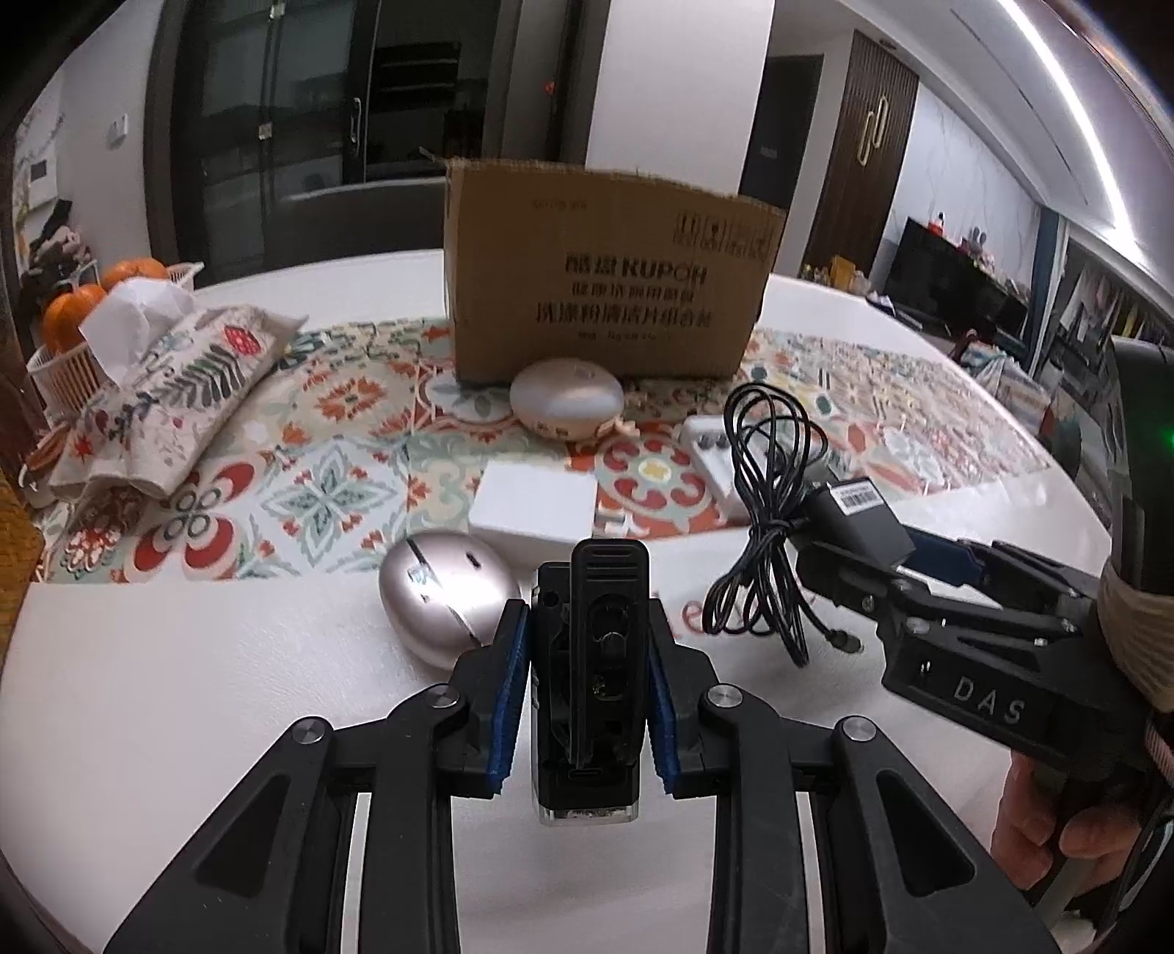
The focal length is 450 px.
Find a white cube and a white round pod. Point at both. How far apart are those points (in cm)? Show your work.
White cube: at (533, 507), depth ≈ 19.6 cm
White round pod: at (567, 401), depth ≈ 25.3 cm
Gap in the image plane ≈ 6.1 cm
Depth gap = 25.3 − 19.6 = 5.7 cm
Straight-line distance = √(gap in the image plane² + depth gap²) = √(6.1² + 5.7²) = 8.3 cm
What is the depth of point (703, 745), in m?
0.068
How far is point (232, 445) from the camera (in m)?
0.231
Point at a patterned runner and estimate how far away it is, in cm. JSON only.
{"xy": [331, 456], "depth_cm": 23.5}
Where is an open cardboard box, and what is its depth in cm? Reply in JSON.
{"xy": [602, 287], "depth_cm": 27.5}
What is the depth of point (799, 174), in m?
2.150
